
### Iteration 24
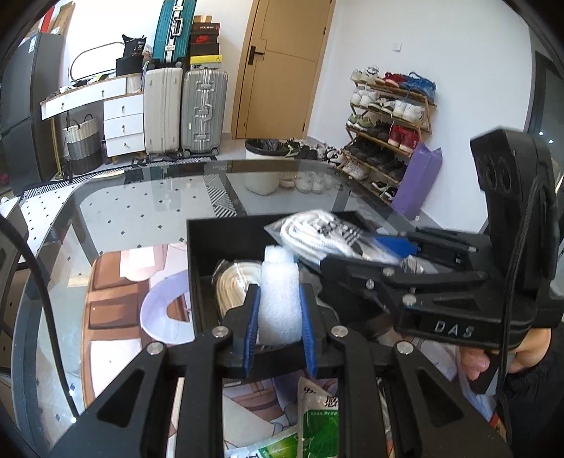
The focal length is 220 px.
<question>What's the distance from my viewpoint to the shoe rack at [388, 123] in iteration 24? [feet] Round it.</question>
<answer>4 ft</answer>
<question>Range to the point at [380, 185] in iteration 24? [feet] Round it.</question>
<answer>5 ft</answer>

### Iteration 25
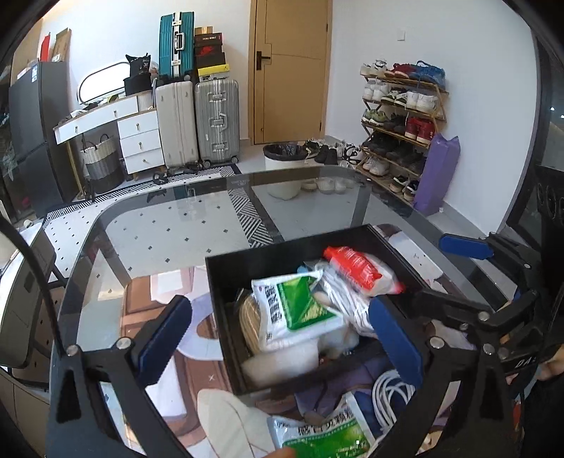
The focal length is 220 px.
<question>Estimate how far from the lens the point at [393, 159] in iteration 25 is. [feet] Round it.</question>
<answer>5 ft</answer>
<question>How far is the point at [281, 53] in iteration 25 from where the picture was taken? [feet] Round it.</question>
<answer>5 ft</answer>
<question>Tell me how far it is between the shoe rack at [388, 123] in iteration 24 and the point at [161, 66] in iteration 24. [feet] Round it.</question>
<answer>6 ft</answer>
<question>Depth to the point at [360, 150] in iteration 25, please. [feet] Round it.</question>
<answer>6 ft</answer>
